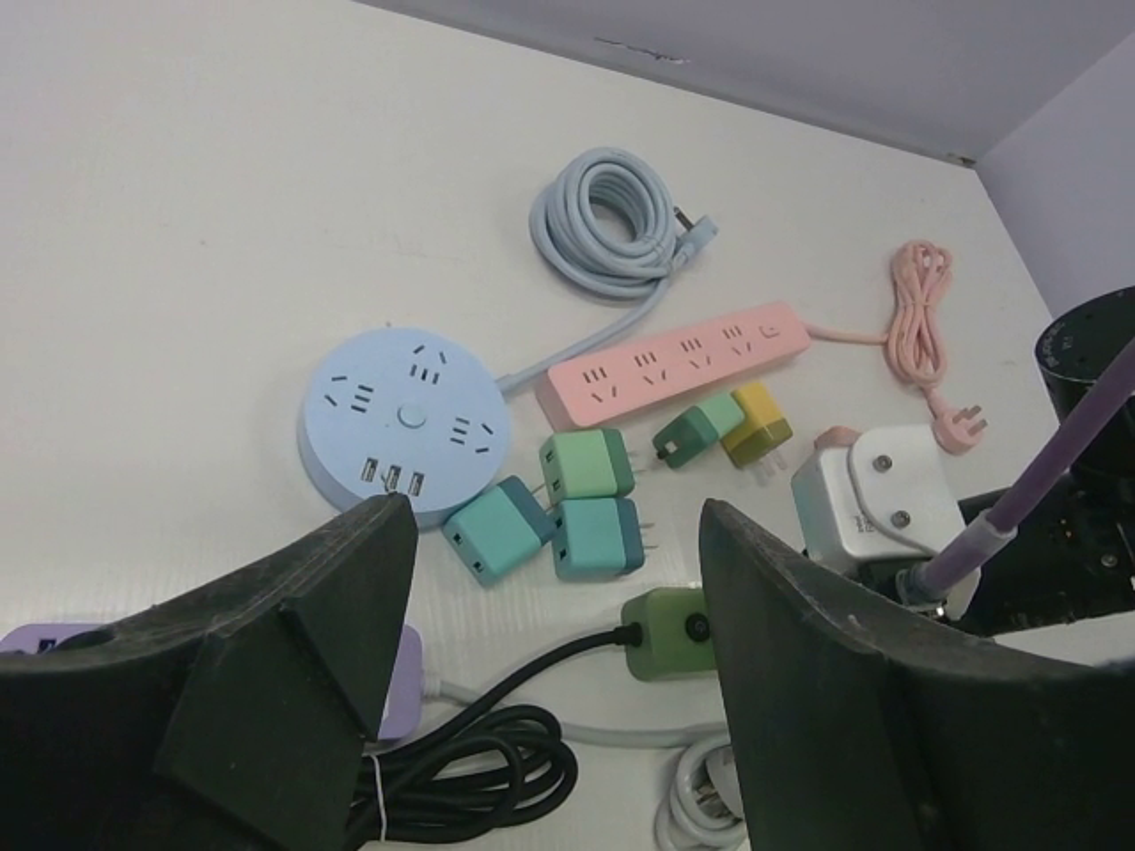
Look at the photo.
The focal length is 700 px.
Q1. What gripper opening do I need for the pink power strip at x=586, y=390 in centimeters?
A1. 4.2 centimeters

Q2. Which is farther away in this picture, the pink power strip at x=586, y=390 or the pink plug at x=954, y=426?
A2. the pink plug

